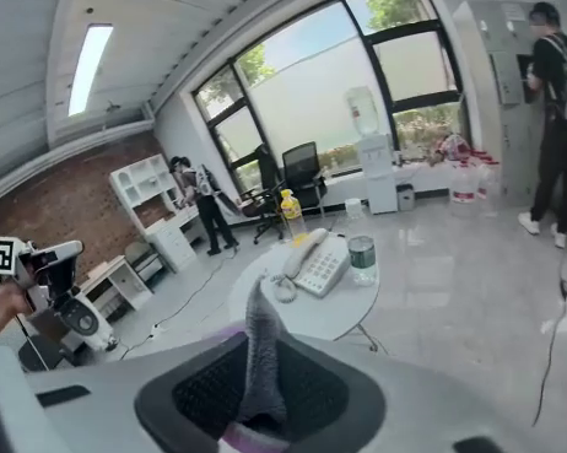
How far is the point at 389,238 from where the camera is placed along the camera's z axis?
164.2 centimetres

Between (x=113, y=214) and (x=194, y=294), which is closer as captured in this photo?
(x=194, y=294)

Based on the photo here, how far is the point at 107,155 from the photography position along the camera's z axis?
230.2 cm

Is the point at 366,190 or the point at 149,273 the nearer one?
the point at 366,190

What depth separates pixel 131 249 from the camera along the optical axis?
8.114ft

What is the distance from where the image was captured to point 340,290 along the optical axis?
1.587 feet

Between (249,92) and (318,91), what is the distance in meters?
1.012

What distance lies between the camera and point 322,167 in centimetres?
271.2

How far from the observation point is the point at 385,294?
1162 mm

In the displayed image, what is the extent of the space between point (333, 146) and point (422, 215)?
1.461 meters

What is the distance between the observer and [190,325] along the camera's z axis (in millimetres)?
1489

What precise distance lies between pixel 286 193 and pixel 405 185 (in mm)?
1913

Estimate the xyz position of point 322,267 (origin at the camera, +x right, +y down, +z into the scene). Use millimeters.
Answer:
(115, 118, 535)

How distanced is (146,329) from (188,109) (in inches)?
131.21

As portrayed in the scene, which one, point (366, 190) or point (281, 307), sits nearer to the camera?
point (281, 307)

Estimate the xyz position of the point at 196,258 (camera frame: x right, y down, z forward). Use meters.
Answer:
(-1.475, 0.536, 2.918)

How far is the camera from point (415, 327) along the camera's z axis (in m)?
0.878

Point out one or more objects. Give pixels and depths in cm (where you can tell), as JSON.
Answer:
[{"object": "cloth", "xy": [258, 314]}, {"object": "table", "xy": [317, 311], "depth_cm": 45.2}, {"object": "phone", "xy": [320, 263], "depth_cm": 54.9}]
